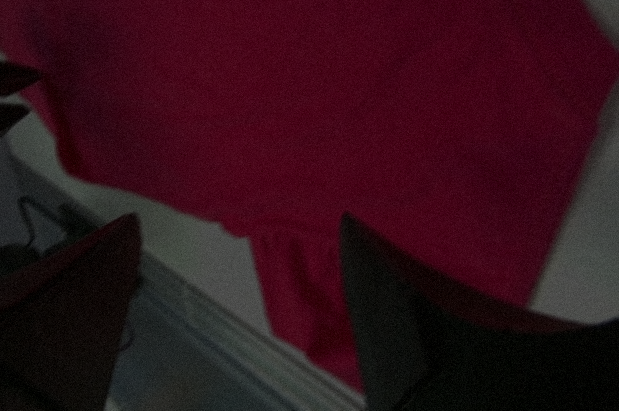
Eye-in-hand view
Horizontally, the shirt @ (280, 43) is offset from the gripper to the right.
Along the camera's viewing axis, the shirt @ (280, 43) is 268 mm out.
